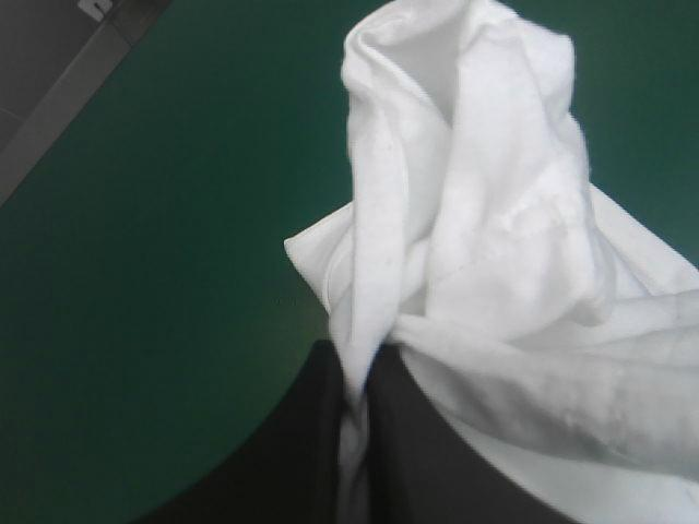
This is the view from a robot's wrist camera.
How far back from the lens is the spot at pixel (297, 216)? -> About 0.384 meters.
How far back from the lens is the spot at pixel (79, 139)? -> About 0.544 meters.
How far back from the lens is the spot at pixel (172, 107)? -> About 0.500 meters.
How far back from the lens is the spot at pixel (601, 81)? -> About 0.318 meters.
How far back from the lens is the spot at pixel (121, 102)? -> About 0.535 meters.
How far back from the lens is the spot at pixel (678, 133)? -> About 0.287 meters.
